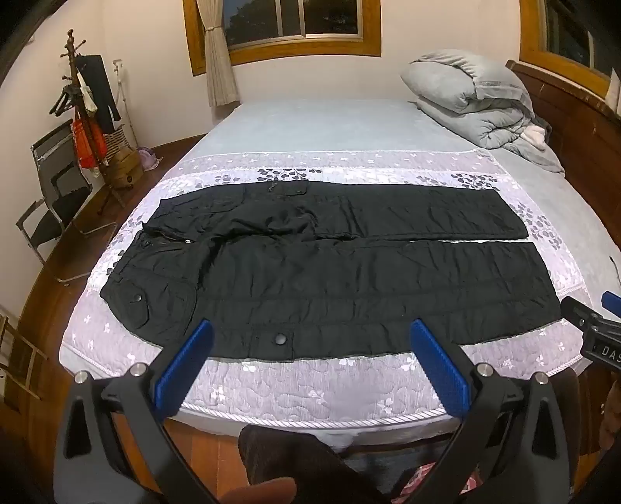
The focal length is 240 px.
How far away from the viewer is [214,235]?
0.414 meters

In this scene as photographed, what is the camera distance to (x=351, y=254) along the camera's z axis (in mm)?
401

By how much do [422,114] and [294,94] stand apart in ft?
3.969

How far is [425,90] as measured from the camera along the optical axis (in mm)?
978

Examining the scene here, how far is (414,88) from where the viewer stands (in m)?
1.107

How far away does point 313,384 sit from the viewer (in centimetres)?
27.2

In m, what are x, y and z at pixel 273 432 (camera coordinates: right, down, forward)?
(-0.050, 0.229, 0.243)

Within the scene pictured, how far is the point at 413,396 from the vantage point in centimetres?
25.2

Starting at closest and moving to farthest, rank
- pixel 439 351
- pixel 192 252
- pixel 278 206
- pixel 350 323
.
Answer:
pixel 439 351, pixel 350 323, pixel 192 252, pixel 278 206

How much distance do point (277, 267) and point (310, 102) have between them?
1.344 m

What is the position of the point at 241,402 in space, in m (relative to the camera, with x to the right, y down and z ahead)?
(-0.093, 0.193, 0.260)

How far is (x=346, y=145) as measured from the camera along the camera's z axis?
810mm

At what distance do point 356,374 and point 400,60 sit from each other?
2.329 meters

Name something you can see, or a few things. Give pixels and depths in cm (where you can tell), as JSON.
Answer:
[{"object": "purple floral quilt", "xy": [311, 384], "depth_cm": 27.3}, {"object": "coat rack", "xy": [71, 56]}, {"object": "folded grey duvet", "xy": [474, 101], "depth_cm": 75.8}, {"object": "light blue sheet", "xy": [330, 124], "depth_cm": 98.3}]

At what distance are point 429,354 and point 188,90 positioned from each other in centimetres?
260.3

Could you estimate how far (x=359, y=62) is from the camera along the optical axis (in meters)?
1.527

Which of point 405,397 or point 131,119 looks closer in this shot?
point 405,397

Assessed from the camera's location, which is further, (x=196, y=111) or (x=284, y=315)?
(x=196, y=111)
